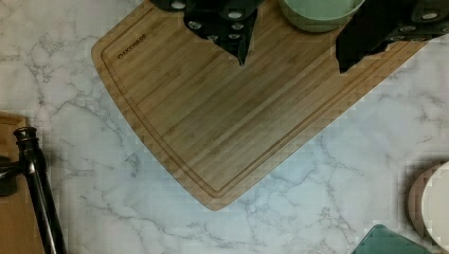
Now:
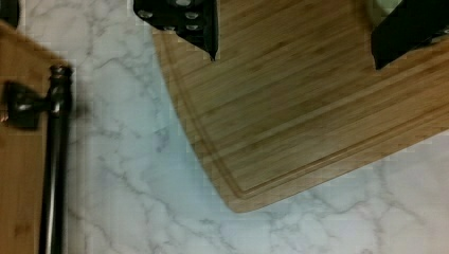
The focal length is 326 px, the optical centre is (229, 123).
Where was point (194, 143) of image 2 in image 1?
[164, 161]
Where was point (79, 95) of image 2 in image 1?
[45, 145]
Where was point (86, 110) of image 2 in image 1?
[55, 158]
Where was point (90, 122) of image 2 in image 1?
[62, 167]
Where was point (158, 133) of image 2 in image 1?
[128, 160]
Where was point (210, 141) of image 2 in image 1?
[177, 156]
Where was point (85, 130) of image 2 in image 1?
[59, 176]
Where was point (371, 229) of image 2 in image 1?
[325, 190]
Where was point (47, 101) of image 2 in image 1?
[20, 163]
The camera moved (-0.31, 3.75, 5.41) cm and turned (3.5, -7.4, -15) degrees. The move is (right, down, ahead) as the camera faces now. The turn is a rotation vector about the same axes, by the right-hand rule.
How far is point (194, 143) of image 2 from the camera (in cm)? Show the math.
Same point in image 1: (164, 161)
Lens distortion: small
Corrected for the turn = (164, 161) rotated by (-3.5, 7.4, 15) degrees = (196, 168)
Shift in y = 168 - 143 = 25 px
Pixels from centre = 168 - 123 = 45 px
Depth = (focal length · move down - pixels from centre · move ahead) / shift = (326 · 3.75 - 45 · 5.41) / 25 = (1222.5 - 243.45) / 25 = 979.05 / 25 = 39.2 cm
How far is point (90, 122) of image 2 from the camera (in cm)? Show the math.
Same point in image 1: (62, 167)
Lens distortion: small
Corrected for the turn = (62, 167) rotated by (-3.5, 7.4, 15) degrees = (103, 147)
Shift in y = 147 - 122 = 25 px
Pixels from centre = 147 - 123 = 24 px
Depth = (focal length · move down - pixels from centre · move ahead) / shift = (326 · 3.75 - 24 · 5.41) / 25 = (1222.5 - 129.84) / 25 = 1092.66 / 25 = 43.7 cm
